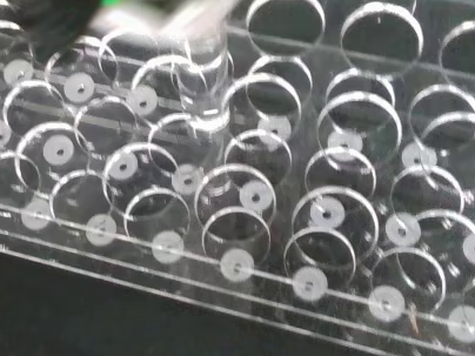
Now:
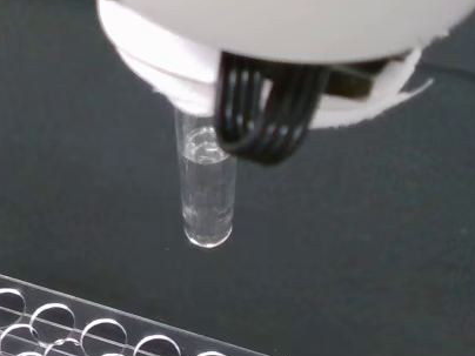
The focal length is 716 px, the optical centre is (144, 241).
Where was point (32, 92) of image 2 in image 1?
out of view
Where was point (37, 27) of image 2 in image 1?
out of view
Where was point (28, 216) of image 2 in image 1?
out of view
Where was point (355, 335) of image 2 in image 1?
out of view
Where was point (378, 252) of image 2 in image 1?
out of view
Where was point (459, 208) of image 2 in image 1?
out of view
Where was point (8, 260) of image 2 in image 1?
out of view
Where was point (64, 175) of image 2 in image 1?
out of view
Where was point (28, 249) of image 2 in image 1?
out of view
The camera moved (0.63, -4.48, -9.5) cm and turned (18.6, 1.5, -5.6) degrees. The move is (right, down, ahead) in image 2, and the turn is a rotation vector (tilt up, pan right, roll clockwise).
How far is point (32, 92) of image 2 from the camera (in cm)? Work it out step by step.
Same point in image 1: out of view, so can't triangulate
Depth ≈ 48.6 cm
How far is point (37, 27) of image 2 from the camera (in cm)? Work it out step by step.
Same point in image 1: out of view, so can't triangulate
Depth ≈ 52.4 cm
